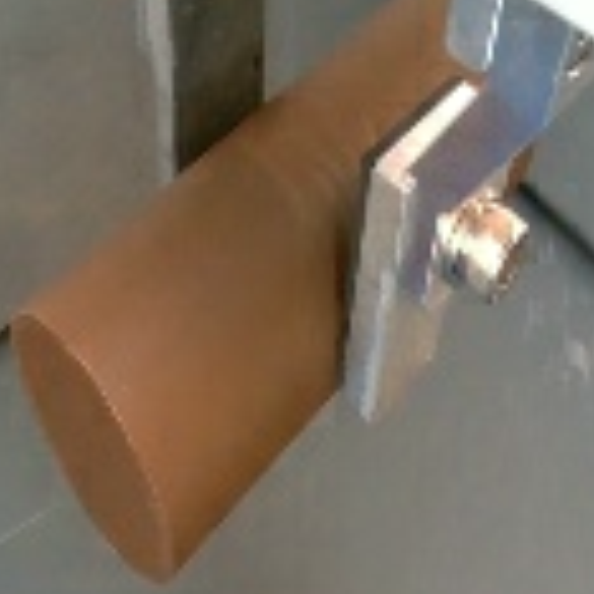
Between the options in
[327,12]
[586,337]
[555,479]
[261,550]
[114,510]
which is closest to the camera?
[114,510]

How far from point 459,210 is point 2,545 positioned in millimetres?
257

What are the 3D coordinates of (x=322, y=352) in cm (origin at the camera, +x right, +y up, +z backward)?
(0.4, -0.7, -13.8)

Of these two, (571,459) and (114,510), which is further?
(571,459)

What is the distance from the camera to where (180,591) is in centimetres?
30.8

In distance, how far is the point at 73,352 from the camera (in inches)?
4.55

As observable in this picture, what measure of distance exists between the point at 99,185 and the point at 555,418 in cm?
22.7

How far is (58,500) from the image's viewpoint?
324 millimetres

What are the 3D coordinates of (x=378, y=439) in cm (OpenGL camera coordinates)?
(3.6, -4.7, -35.1)

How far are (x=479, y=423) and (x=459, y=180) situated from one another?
25.5cm

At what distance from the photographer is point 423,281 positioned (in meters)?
0.12

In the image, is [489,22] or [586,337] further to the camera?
[586,337]

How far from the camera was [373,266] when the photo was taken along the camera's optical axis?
4.72 inches

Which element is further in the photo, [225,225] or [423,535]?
[423,535]

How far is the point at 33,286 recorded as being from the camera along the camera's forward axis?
366 mm

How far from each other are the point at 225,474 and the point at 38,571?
0.21 meters

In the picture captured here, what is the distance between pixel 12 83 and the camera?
14.12 inches

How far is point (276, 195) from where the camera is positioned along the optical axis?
137mm

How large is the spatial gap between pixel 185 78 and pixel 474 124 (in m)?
0.05

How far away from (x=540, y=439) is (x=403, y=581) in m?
0.09

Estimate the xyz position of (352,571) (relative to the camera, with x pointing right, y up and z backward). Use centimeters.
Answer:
(2.3, -8.4, -31.8)

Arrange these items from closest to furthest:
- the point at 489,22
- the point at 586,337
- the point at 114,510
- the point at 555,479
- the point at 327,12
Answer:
the point at 489,22 < the point at 114,510 < the point at 555,479 < the point at 586,337 < the point at 327,12

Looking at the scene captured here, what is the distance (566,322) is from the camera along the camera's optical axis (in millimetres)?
392
